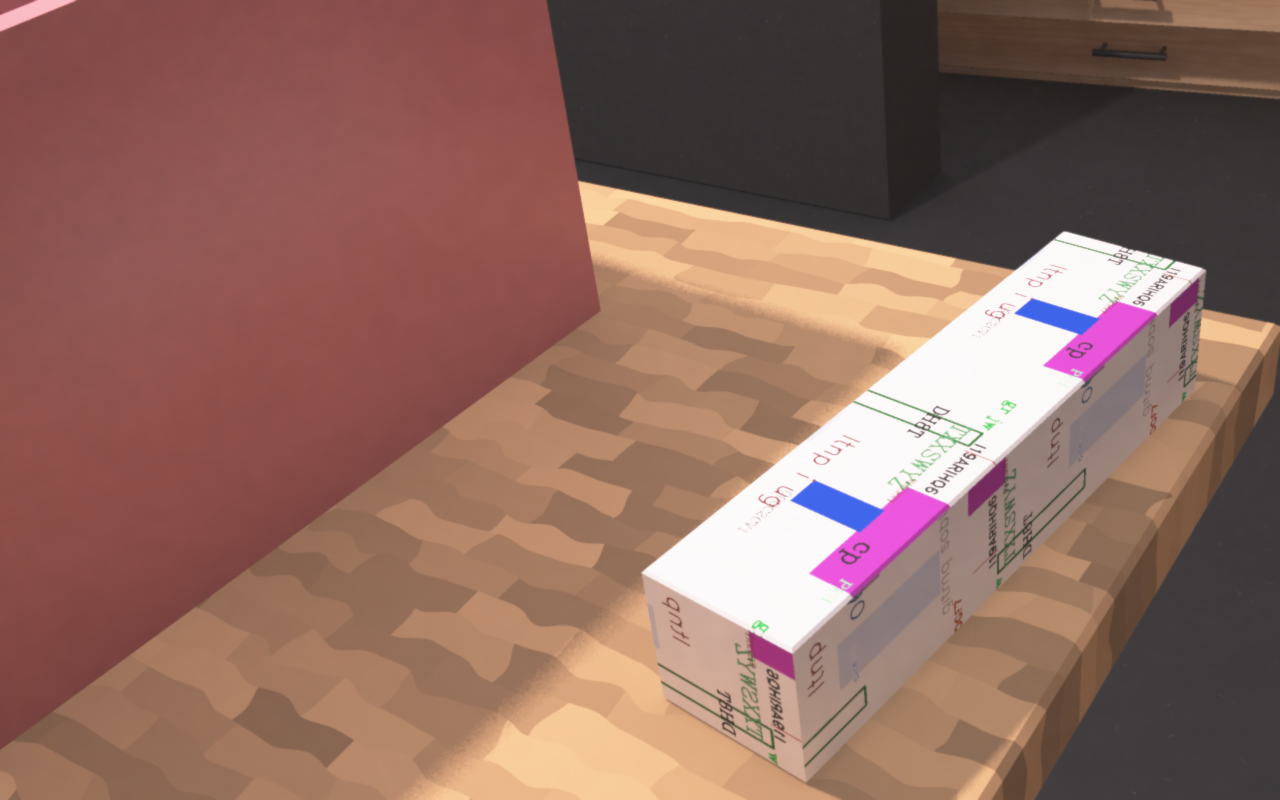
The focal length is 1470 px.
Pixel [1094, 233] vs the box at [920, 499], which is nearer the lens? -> I'd say the box at [920, 499].
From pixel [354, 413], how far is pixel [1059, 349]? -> My estimate is 8.2 in.
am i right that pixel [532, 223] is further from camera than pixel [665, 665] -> yes
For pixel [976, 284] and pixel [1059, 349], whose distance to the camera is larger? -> Pixel [976, 284] is deeper.
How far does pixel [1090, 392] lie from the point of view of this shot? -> 15.3 in, roughly.
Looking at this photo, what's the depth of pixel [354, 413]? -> Close to 17.8 in.
